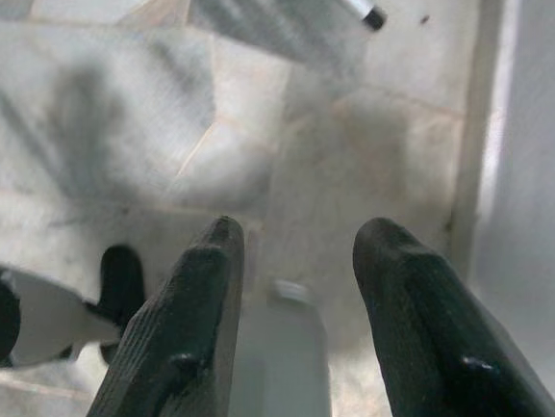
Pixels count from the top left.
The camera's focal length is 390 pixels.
For this photo, is the surface at 45,236 or the surface at 491,93 closer to the camera?
surface at 491,93
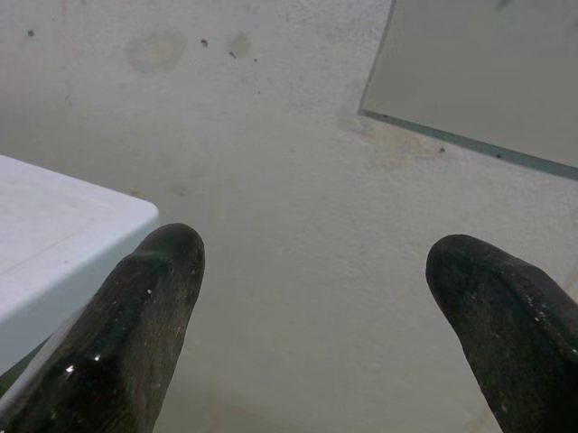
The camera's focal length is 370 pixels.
For this photo, is the surface at 186,177 or the surface at 37,267 closer to the camera?
surface at 37,267
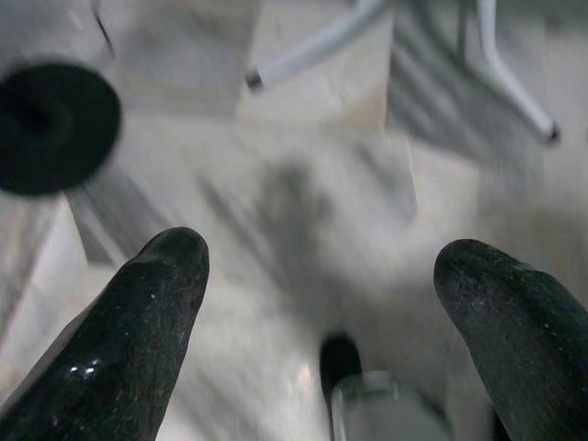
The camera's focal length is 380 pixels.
For this photo, is the surface at 243,57 or the surface at 145,385 closer to the camera?
surface at 145,385
